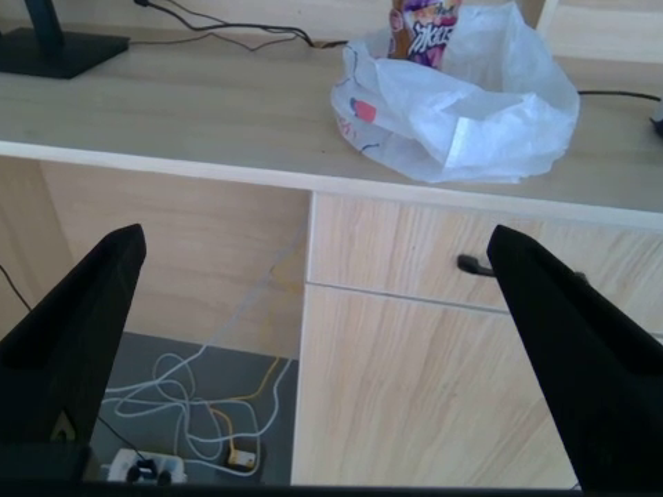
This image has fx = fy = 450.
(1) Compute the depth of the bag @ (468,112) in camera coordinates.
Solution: The estimated depth of the bag @ (468,112) from the camera is 0.352 m.
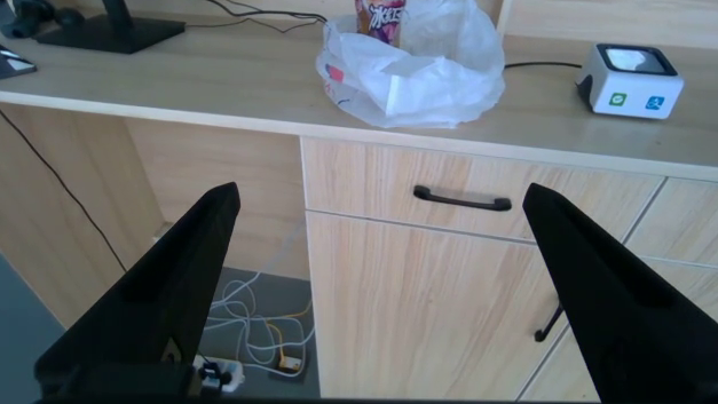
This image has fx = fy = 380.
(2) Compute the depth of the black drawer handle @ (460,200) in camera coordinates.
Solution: The estimated depth of the black drawer handle @ (460,200) from the camera is 0.453 m.
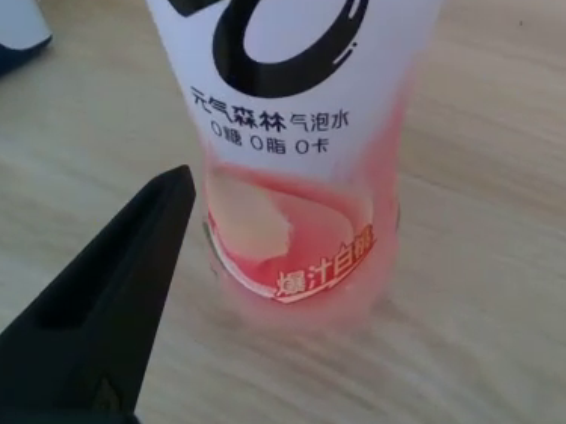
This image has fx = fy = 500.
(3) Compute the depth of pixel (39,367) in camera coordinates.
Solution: The estimated depth of pixel (39,367) from the camera is 0.074 m.
